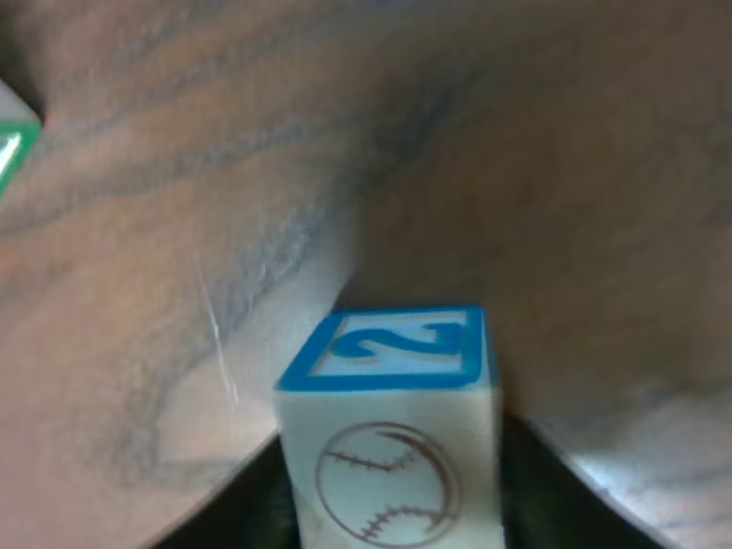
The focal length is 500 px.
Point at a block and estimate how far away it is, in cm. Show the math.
Location: (389, 398)
Opposite edges: (280, 433), (498, 427)
Span in pixels = √((498 − 280)² + (433 − 427)²) = 218 px
True span ≈ 3.1 cm
Distance from the camera = focal length × true span / span in pixels = 500 × 3.1 / 218 = 7.1 cm
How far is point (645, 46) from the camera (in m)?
0.073
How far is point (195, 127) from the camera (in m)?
0.089
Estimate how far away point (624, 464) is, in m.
0.093
